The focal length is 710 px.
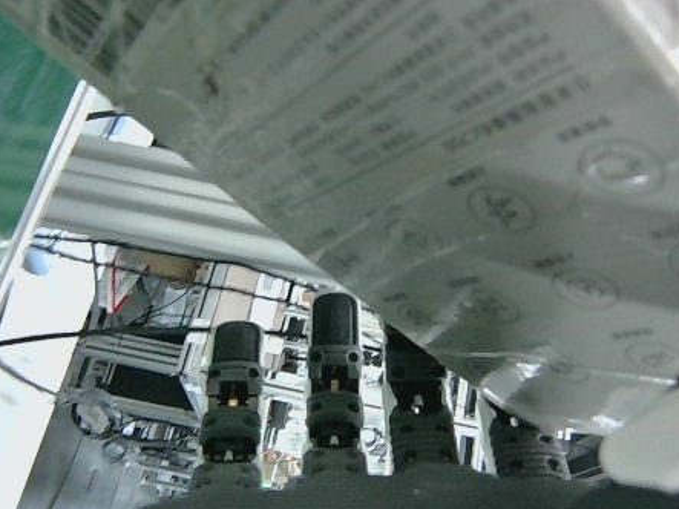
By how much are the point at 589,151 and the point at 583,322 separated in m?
0.044

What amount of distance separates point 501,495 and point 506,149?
0.050 meters

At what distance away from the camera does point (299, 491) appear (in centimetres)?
10.1

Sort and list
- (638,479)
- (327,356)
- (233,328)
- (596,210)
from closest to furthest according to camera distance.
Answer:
1. (638,479)
2. (596,210)
3. (327,356)
4. (233,328)

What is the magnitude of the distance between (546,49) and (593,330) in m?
0.062

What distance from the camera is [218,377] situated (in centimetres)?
23.6

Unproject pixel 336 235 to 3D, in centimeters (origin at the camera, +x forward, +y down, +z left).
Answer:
(13.9, -0.4, 0.1)

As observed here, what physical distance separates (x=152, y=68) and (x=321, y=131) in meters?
0.031

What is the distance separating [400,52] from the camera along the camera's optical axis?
98 millimetres

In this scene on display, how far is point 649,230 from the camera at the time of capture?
0.350ft

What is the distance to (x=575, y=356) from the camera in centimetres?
14.0

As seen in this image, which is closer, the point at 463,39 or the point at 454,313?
the point at 463,39

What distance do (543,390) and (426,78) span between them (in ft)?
0.269

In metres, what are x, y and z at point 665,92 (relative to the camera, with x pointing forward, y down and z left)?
(0.088, -0.020, -0.040)

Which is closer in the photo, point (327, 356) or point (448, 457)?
point (448, 457)

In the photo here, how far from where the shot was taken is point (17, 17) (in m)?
0.126

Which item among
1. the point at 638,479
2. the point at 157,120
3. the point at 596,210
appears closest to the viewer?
the point at 638,479

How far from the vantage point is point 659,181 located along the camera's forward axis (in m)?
0.099

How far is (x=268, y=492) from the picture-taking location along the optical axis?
10.0cm

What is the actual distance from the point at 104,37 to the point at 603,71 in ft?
0.263

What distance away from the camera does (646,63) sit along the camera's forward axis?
8.6 cm

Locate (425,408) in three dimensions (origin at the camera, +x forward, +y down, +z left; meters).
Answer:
(0.202, 0.044, -0.024)

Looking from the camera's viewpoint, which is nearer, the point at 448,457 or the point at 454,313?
the point at 454,313
